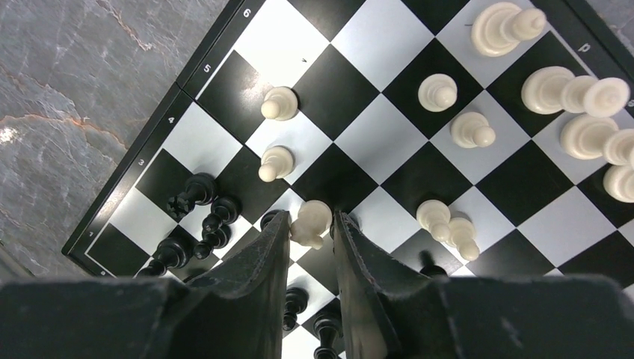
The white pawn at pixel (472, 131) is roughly fifteen millimetres across.
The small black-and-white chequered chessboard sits one hundred forty-two millimetres from the camera.
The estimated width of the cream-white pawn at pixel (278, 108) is sixteen millimetres.
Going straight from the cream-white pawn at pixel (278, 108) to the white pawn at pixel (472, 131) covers eighty-four millimetres.
